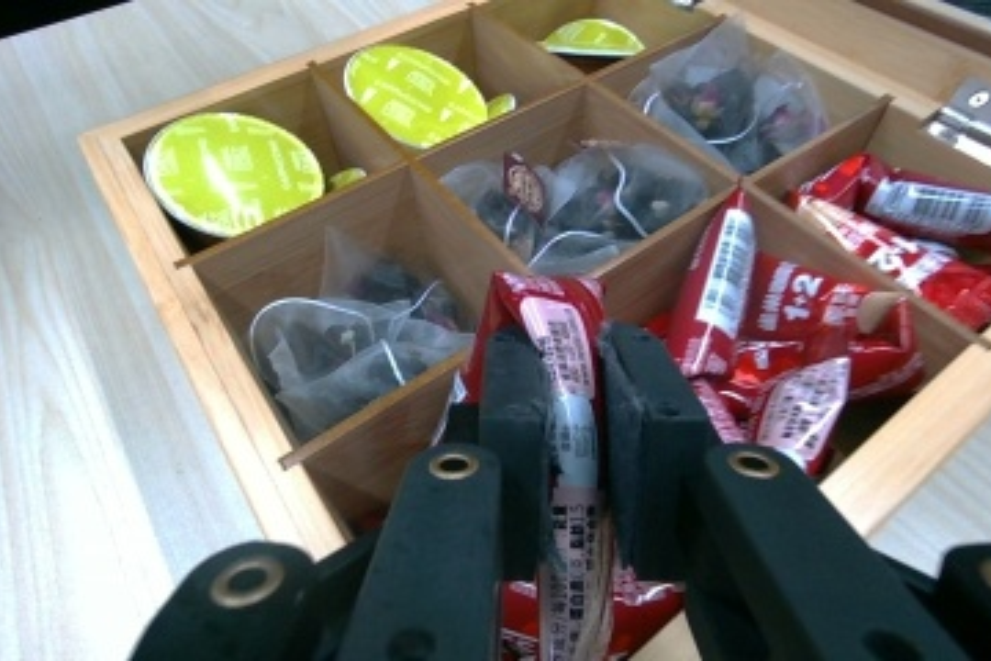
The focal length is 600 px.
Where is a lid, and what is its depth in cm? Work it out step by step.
Location: (232, 172)
Edge pixels: (158, 200), (293, 137)
Apparent size = sqrt((293 - 158)^2 + (200 - 137)^2) = 149 px
Actual size: about 5.0 cm
Distance from the camera = focal length * actual size / apparent size = 600 * 5.0 / 149 = 20.1 cm
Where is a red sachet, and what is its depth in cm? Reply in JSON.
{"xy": [934, 210], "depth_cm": 17.7}
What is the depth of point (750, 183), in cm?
17.0
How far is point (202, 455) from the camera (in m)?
0.205
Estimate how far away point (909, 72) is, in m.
0.195
